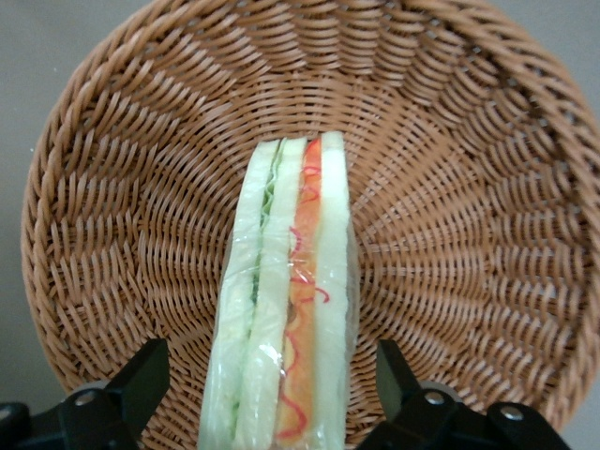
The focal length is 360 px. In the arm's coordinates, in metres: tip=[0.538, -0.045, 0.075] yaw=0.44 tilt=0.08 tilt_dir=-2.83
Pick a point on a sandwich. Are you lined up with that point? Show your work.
Sandwich: pixel (286, 308)
Going straight down, the gripper lands at: (275, 346)
Error right in the image: about 0.008 m
Error up in the image: about 0.028 m
Image right, in the arm's axes = (cos(yaw), sin(yaw)) = (cos(0.44), sin(0.44)) = (0.905, 0.426)
Image up, in the arm's axes = (-sin(yaw), cos(yaw)) = (-0.426, 0.905)
Move = error right * image right + error up * image up = 0.008 * (0.905, 0.426) + 0.028 * (-0.426, 0.905) = (-0.005, 0.029) m
Target = tip + move = (0.538, -0.045) + (-0.005, 0.029) = (0.533, -0.016) m
Length of the move = sqrt((-0.005)^2 + 0.029^2) = 0.029 m
Lined up (within 0.02 m)? 0.029 >= 0.02, so no
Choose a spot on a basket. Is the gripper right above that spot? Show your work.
Basket: pixel (470, 244)
Going straight down, the gripper lands at: (275, 346)
Error right in the image: about 0.103 m
Error up in the image: about 0.036 m
Image right, in the arm's axes = (cos(yaw), sin(yaw)) = (cos(0.44), sin(0.44)) = (0.905, 0.426)
Image up, in the arm's axes = (-sin(yaw), cos(yaw)) = (-0.426, 0.905)
Move = error right * image right + error up * image up = 0.103 * (0.905, 0.426) + 0.036 * (-0.426, 0.905) = (0.078, 0.076) m
Target = tip + move = (0.538, -0.045) + (0.078, 0.076) = (0.616, 0.031) m
Length of the move = sqrt(0.078^2 + 0.076^2) = 0.109 m
Lined up (within 0.02 m)? 0.109 >= 0.02, so no
